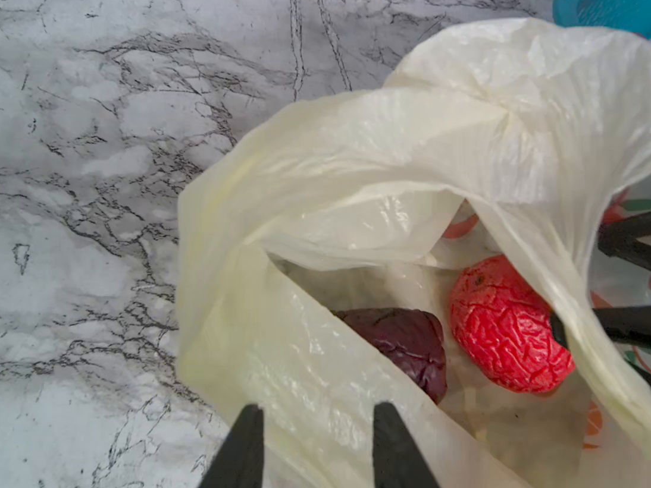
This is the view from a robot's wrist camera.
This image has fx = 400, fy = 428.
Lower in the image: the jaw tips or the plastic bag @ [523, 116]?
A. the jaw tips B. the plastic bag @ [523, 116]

A. the jaw tips

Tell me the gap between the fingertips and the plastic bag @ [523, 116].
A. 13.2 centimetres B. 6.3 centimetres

A. 13.2 centimetres

